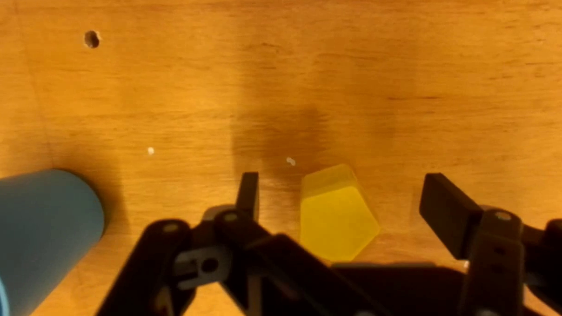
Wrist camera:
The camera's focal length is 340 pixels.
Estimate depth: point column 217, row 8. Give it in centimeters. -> The depth is 17.4 centimeters.
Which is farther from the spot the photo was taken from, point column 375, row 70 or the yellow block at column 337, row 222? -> That would be point column 375, row 70.
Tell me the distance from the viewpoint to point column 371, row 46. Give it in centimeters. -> Estimated at 17.0 centimeters.
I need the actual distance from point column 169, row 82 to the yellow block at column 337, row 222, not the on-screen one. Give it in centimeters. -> Roughly 11.6 centimeters in a straight line.
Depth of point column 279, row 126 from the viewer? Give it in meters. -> Point column 279, row 126 sits about 0.183 meters away.
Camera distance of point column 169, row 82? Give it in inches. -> The depth is 7.3 inches.
